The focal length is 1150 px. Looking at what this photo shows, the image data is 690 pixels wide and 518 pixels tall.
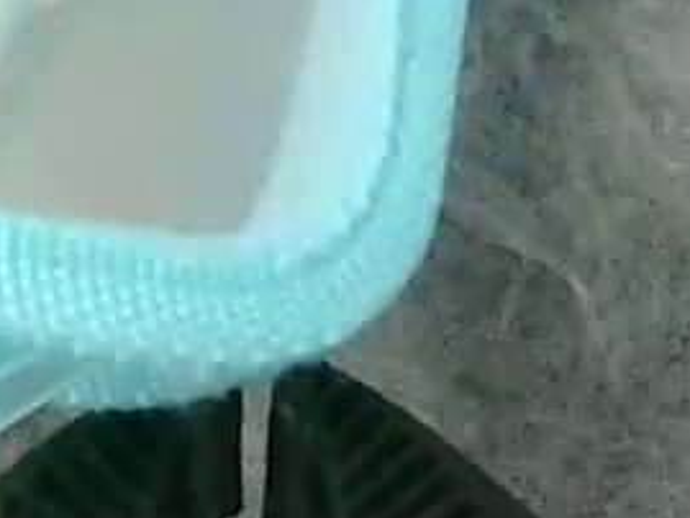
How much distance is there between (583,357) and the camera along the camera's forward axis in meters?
0.179

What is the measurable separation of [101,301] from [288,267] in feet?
0.053

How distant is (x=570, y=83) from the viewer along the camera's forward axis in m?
0.178

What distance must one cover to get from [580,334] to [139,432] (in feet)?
0.282

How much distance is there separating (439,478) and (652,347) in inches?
3.27

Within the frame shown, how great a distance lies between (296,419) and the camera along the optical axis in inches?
4.69

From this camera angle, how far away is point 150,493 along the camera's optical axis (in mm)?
108

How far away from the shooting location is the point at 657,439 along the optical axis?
182mm

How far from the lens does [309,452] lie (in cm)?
11.6

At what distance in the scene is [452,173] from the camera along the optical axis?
176 mm

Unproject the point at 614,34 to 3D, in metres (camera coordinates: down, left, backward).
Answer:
(-0.035, -0.042, -0.178)

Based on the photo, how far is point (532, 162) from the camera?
17.7 centimetres

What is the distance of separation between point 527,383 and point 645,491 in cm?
2.5

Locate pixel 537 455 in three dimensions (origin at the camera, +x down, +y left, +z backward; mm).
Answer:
(30, -30, -180)

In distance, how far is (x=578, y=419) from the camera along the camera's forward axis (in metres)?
0.180

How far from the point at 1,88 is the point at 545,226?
83 mm

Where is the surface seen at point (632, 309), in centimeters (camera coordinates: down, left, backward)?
(0.8, -4.5, -18.0)

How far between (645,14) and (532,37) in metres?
0.018
